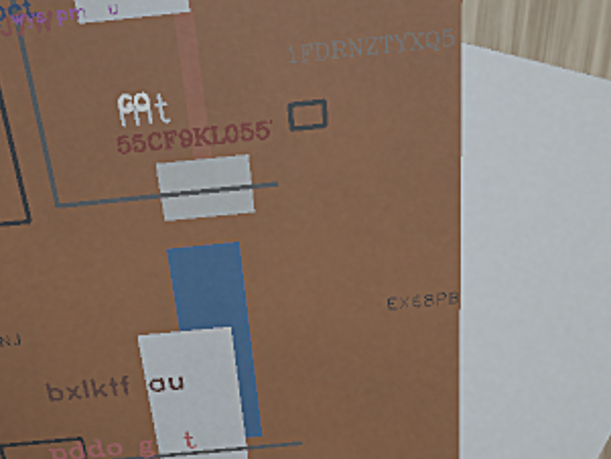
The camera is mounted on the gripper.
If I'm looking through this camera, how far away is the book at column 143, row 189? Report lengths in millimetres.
197 mm
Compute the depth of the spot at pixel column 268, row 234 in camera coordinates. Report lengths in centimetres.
20.5 cm
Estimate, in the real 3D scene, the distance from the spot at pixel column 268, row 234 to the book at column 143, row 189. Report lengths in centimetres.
3.4 cm
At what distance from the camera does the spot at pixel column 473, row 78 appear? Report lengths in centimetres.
22.5 cm
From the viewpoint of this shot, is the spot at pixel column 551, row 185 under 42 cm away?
yes
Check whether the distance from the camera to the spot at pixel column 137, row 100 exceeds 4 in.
yes
